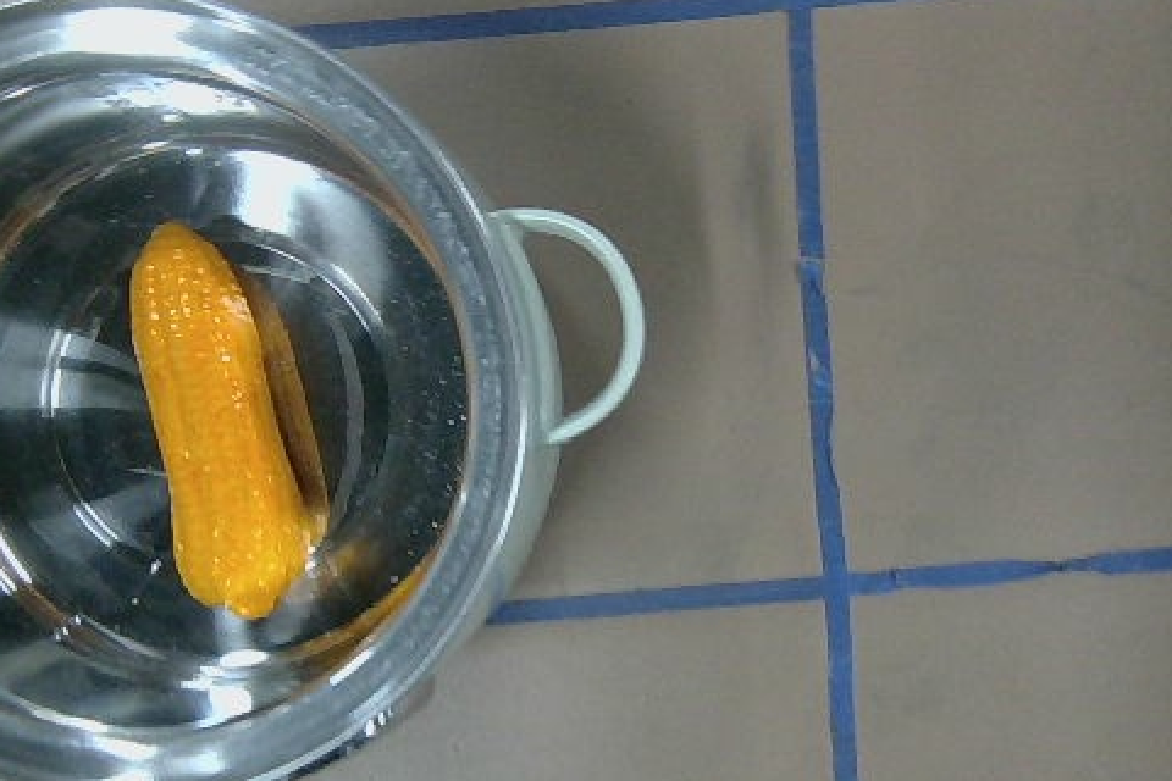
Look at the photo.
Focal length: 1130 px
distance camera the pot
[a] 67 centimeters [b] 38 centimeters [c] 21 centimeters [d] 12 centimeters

b

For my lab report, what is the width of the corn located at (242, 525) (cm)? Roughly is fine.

4 centimeters

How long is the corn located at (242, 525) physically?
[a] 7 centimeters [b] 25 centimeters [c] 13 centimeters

c

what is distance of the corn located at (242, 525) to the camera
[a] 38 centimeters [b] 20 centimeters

a

